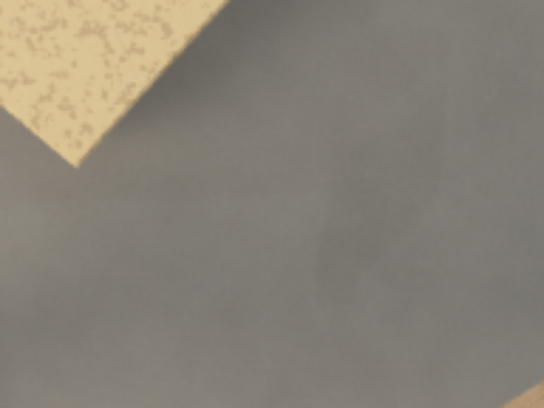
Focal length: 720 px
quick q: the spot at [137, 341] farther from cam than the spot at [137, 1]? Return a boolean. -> True
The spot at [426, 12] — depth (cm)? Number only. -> 16.1
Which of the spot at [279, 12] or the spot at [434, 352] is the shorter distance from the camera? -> spot at [279, 12]
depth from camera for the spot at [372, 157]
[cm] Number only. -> 16.7
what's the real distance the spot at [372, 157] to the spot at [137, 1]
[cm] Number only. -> 6.9
